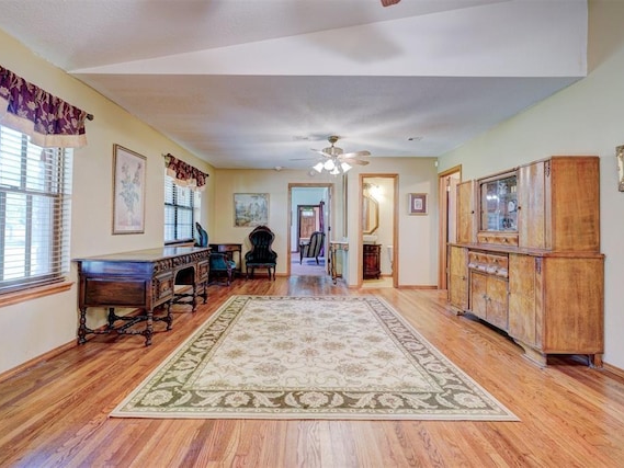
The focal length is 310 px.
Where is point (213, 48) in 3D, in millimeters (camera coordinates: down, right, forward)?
(-1566, -836, 2599)

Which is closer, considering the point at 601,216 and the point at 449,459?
the point at 449,459

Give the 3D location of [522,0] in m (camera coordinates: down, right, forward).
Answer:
(-1.94, 1.74, 2.60)

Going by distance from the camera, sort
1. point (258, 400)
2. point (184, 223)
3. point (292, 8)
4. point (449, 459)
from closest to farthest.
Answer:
point (449, 459), point (258, 400), point (292, 8), point (184, 223)

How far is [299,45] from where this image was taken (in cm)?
262

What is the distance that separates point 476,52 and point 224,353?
3358mm

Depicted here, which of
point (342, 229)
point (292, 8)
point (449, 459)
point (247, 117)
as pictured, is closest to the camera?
point (449, 459)

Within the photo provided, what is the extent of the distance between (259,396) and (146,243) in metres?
2.89

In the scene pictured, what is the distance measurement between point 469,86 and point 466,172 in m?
2.18

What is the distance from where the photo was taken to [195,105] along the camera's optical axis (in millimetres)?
3282

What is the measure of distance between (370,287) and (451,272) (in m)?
1.87

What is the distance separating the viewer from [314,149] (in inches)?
184

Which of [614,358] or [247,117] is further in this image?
[247,117]

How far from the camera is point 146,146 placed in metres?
3.95

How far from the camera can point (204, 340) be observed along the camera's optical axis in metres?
2.94

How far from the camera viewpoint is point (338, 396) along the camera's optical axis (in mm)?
1993

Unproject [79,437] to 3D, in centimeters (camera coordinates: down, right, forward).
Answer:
(104, -119, 156)

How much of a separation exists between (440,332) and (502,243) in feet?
3.92

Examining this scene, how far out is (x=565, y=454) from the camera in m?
1.53

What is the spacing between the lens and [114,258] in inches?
113

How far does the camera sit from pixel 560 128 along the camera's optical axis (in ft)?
9.82

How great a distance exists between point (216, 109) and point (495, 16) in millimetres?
2722
